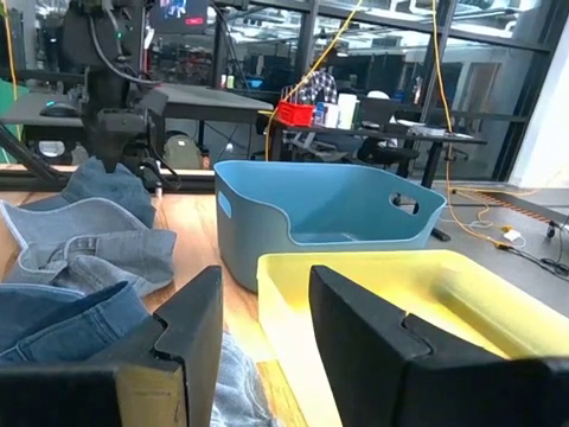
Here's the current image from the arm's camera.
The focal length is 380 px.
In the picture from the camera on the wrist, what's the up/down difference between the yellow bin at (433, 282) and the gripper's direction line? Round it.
0.18 meters down
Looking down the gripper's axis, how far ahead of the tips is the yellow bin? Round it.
Approximately 0.31 meters
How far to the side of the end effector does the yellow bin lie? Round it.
0.23 meters to the right
